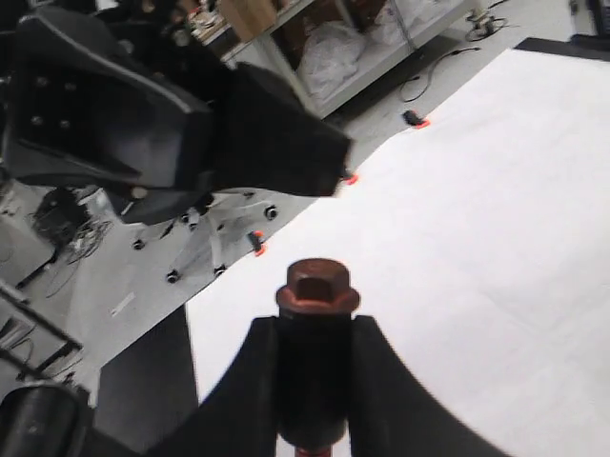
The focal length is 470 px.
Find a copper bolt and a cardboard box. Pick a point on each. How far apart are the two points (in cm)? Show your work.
Copper bolt: pixel (318, 289), depth: about 10.4 cm
Cardboard box: pixel (251, 18), depth: about 208.5 cm
Offset in the image plane: about 90.5 cm
Depth offset = 208.5 - 10.4 = 198.1 cm
Total distance = sqrt(offset in the image plane^2 + depth offset^2) = sqrt(90.5^2 + 198.1^2) = 217.8 cm
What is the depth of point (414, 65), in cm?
266.3
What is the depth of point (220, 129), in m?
0.173
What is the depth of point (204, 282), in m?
2.405
